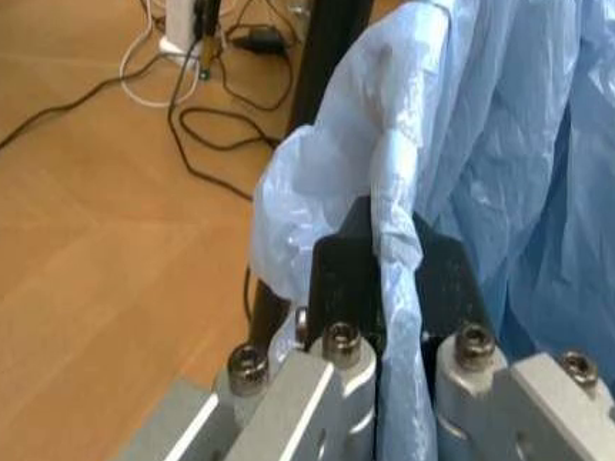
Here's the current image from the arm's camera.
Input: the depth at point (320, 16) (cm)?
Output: It's 36.1 centimetres away.
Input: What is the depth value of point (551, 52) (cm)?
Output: Somewhere near 14.2 centimetres.
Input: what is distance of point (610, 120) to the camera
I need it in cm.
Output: I'd estimate 15.1 centimetres.
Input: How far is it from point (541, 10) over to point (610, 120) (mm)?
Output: I'd say 42 millimetres.
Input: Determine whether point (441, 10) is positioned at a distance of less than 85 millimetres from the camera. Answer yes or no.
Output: no
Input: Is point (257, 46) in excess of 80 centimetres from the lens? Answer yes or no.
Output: yes
